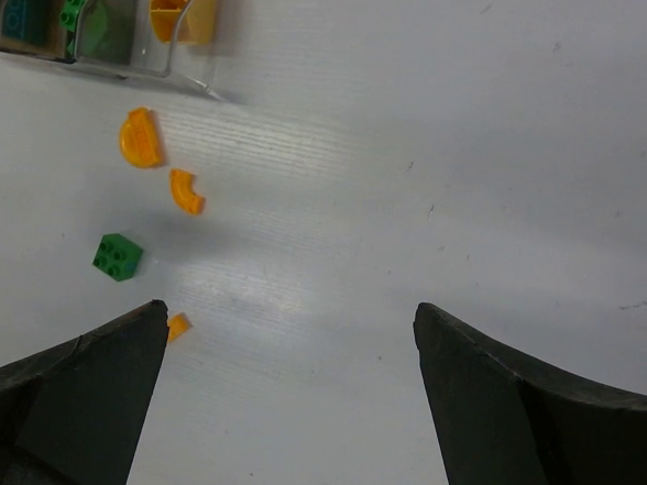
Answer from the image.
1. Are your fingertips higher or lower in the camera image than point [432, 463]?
higher
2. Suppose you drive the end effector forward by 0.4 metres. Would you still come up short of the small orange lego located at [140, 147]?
no
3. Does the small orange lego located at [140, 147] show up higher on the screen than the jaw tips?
yes
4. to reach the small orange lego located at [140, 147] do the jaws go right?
no
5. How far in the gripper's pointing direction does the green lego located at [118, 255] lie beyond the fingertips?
~16 centimetres
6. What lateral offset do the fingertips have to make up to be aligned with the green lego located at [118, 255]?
left by 16 centimetres
